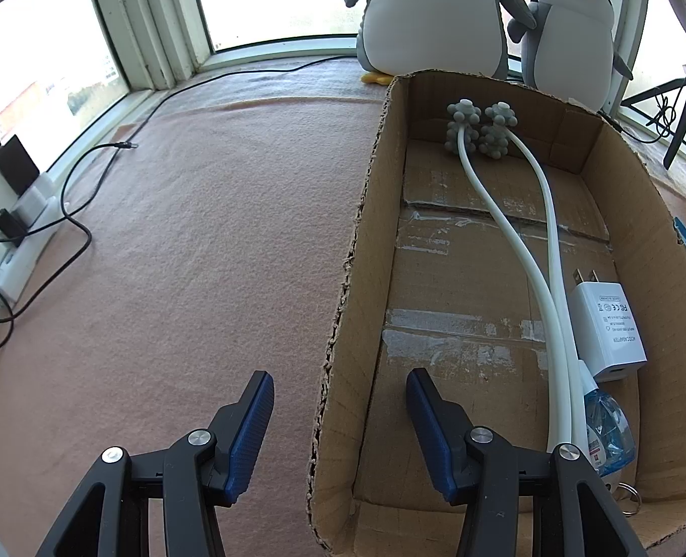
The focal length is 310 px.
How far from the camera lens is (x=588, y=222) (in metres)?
0.167

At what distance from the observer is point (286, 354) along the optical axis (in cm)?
14.2

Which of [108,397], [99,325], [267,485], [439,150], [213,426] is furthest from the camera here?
[439,150]

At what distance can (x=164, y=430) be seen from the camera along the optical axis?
0.123 meters

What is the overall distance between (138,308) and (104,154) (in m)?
0.290

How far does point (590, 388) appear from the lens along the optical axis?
9.5 cm

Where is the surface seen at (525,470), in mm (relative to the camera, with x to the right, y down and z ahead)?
(49, 50, 60)

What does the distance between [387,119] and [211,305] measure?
0.136m

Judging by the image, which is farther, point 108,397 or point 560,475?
point 108,397

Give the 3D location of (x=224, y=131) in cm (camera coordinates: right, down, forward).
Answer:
(-11.6, -14.6, 26.6)

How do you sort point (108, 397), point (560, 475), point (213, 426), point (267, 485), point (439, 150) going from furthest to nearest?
1. point (439, 150)
2. point (108, 397)
3. point (267, 485)
4. point (213, 426)
5. point (560, 475)

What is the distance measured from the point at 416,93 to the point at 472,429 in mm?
213

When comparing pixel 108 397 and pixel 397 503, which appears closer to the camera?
pixel 397 503

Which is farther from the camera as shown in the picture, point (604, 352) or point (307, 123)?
point (307, 123)

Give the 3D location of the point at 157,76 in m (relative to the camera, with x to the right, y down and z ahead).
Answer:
(-0.309, -0.348, 0.372)

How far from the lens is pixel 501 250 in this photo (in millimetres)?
161

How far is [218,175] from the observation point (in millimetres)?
225

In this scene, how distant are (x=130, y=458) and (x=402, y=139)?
0.710 feet

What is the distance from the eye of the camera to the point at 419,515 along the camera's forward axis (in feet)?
0.305

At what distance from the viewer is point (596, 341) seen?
10.4 cm

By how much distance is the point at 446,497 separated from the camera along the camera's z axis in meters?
0.061

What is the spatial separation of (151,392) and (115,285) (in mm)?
90

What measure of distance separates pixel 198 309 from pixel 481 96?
235 mm
